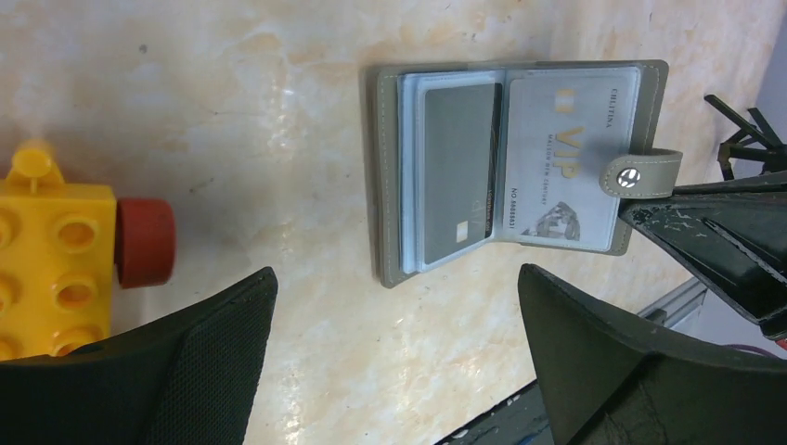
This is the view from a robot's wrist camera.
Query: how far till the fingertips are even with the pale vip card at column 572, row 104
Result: To be level with the pale vip card at column 572, row 104, the gripper must still advance 86 mm.
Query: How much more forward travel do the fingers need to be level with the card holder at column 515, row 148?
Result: Along where the gripper points, the separation between its tips and the card holder at column 515, row 148 is 85 mm.
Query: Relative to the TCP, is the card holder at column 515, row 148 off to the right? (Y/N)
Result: Y
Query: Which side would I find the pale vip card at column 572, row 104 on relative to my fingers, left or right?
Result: In this image, the pale vip card at column 572, row 104 sits on the gripper's right.
